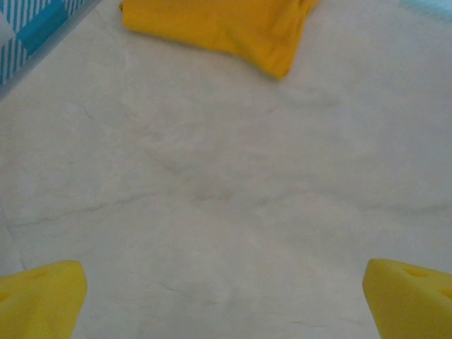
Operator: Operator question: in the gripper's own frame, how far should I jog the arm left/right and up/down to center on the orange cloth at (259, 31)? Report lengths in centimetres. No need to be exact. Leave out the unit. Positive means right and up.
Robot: [4, 8]
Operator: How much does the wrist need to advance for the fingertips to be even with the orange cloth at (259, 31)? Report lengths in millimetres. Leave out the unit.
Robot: 281
